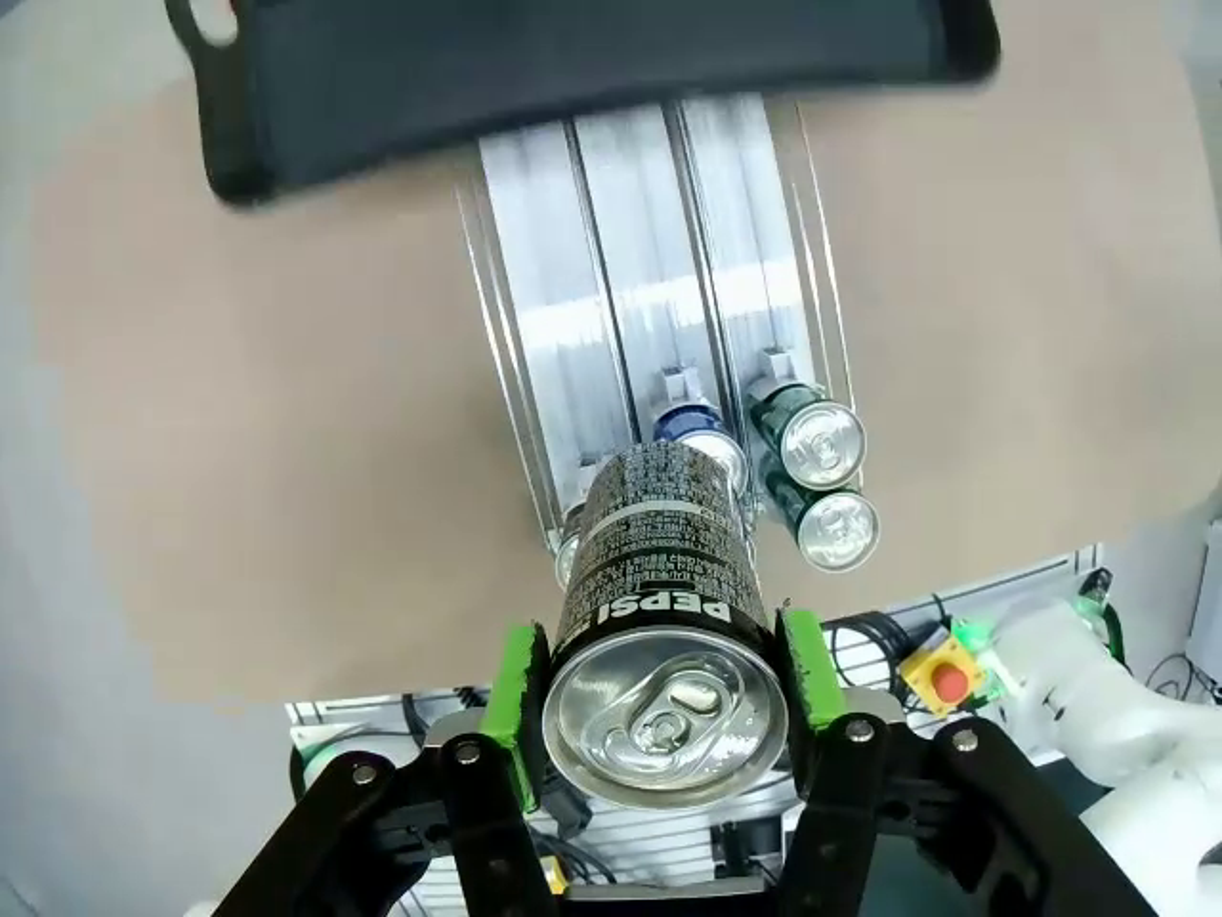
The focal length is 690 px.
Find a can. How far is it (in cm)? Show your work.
Position in the image: (816, 438)
Edges: (776, 453), (840, 405)
Size in pixels = √((840 − 776)² + (453 − 405)²) = 80 px
True size ≈ 4.7 cm
Distance from the camera = focal length × true size ÷ size in pixels = 690 × 4.7 ÷ 80 = 40.5 cm
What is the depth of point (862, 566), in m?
0.563
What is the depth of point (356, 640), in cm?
59.1
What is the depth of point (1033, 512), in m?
0.548
